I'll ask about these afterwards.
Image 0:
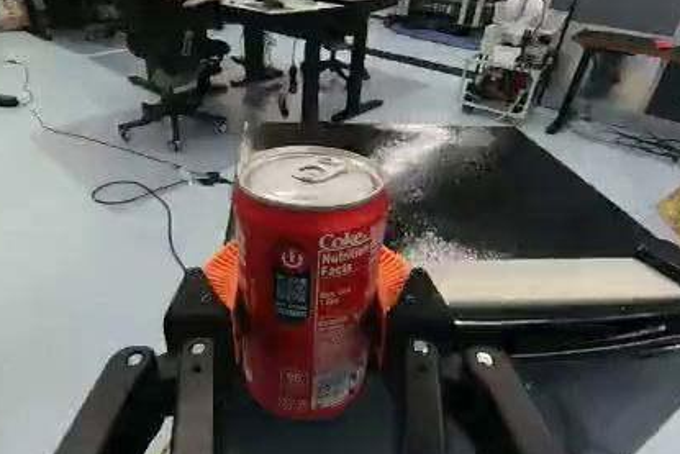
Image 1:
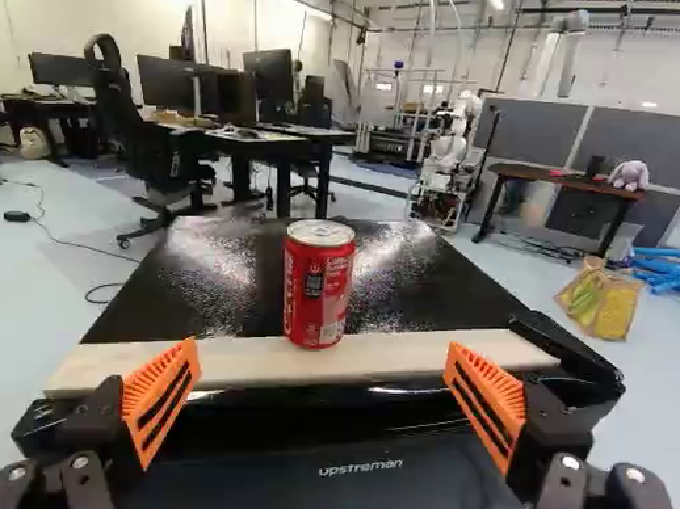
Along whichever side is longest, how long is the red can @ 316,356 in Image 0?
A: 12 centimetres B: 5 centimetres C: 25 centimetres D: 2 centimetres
A
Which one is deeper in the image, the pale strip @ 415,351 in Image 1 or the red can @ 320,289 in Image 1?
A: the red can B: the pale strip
B
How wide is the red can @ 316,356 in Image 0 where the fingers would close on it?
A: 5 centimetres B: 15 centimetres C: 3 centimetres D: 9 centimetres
A
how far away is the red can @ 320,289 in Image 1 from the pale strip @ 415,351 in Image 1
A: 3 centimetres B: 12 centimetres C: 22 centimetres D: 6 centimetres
B
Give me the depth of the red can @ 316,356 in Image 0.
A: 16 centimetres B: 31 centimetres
A
